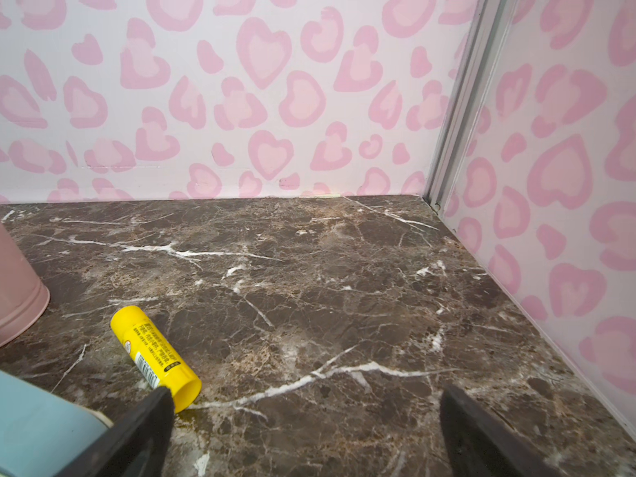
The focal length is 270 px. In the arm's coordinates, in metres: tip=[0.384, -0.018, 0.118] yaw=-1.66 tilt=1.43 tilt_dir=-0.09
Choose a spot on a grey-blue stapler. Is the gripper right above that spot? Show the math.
Grey-blue stapler: pixel (0, 407)
Spot straight below the gripper: below the image
Error right in the image ≈ -0.162 m
Error up in the image ≈ 0.024 m
Image right, in the arm's axes = (cos(yaw), sin(yaw)) = (cos(-1.66), sin(-1.66)) = (-0.089, -0.996)
Image up, in the arm's axes = (-sin(yaw), cos(yaw)) = (0.996, -0.089)
Move = error right × image right + error up × image up = -0.162 × (-0.089, -0.996) + 0.024 × (0.996, -0.089) = (0.038, 0.159) m
Target = tip + move = (0.384, -0.018) + (0.038, 0.159) = (0.422, 0.141) m
Length of the move = √(0.038² + 0.159²) = 0.163 m
Lined up (within 0.02 m)? 0.163 ≥ 0.02, so no
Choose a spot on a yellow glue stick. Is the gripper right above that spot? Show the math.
Yellow glue stick: pixel (155, 354)
Spot straight below the gripper: below the image
Error right in the image ≈ -0.111 m
Error up in the image ≈ 0.075 m
Image right, in the arm's axes = (cos(yaw), sin(yaw)) = (cos(-1.66), sin(-1.66)) = (-0.089, -0.996)
Image up, in the arm's axes = (-sin(yaw), cos(yaw)) = (0.996, -0.089)
Move = error right × image right + error up × image up = -0.111 × (-0.089, -0.996) + 0.075 × (0.996, -0.089) = (0.085, 0.104) m
Target = tip + move = (0.384, -0.018) + (0.085, 0.104) = (0.469, 0.086) m
Length of the move = √(0.085² + 0.104²) = 0.134 m
Lined up (within 0.02 m)? 0.134 ≥ 0.02, so no
